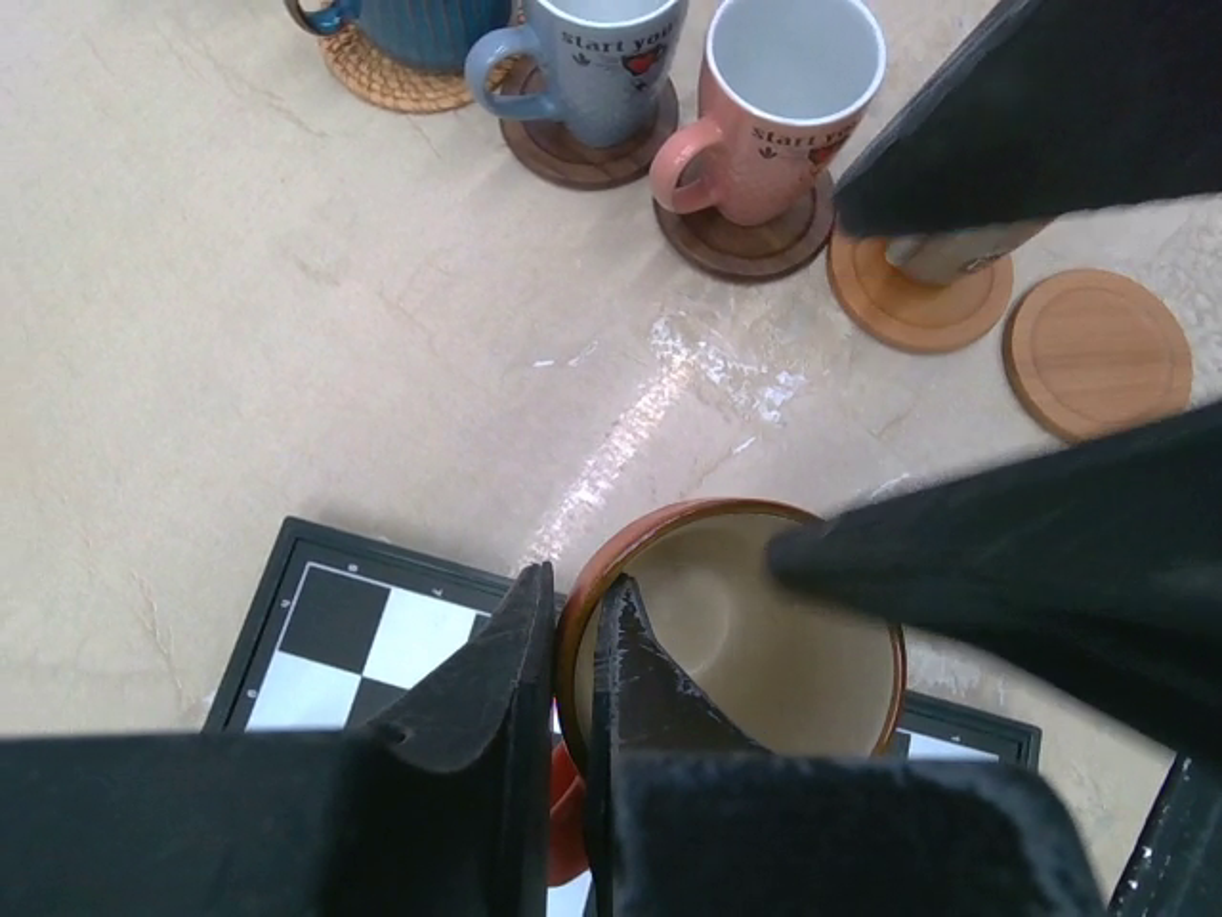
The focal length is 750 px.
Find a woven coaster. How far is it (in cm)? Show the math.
Pixel: (375, 77)
Opposite edges: (322, 47), (457, 106)
Apparent size = √((457 − 322)² + (106 − 47)²) = 147 px
Physical size ≈ 7.7 cm
Distance = focal length × physical size / apparent size = 750 × 7.7 / 147 = 39.3 cm
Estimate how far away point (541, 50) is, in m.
0.301
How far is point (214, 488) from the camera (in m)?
0.324
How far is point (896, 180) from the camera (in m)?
0.119
